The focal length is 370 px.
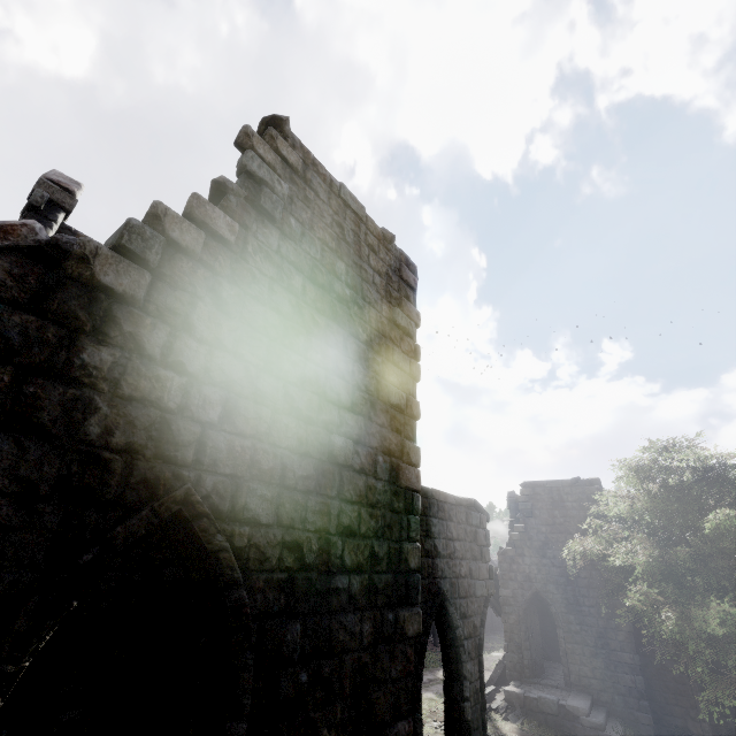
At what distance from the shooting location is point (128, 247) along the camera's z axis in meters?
3.32

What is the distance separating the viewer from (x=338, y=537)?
4.65 metres

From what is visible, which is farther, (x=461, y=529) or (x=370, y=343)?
(x=461, y=529)

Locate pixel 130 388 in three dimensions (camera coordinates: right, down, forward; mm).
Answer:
(-2036, 173, 3154)

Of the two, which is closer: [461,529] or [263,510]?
[263,510]

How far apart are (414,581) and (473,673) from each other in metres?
5.09

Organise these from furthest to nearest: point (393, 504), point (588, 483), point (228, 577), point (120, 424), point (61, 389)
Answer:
1. point (588, 483)
2. point (393, 504)
3. point (228, 577)
4. point (120, 424)
5. point (61, 389)

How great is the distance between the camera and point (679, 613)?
1008cm

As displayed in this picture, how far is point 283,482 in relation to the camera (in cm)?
418

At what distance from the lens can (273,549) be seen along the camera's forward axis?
3879 millimetres

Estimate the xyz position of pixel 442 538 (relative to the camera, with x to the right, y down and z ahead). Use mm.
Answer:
(1772, 4079, 8789)

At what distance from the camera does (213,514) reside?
11.4 feet

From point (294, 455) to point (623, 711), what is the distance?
2241cm

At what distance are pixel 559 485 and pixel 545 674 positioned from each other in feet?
32.9

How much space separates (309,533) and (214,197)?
428cm

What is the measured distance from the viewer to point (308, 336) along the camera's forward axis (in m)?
5.08

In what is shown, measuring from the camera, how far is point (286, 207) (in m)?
5.36

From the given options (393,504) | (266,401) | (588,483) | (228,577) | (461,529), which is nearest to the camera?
(228,577)

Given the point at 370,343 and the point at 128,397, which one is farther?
the point at 370,343

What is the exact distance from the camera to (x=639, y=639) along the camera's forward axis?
17875 mm

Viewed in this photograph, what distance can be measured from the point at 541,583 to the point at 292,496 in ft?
70.2

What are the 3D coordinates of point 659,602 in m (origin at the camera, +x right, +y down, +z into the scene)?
(8.46, 6.79, 10.68)

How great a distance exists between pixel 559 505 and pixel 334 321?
68.8 feet
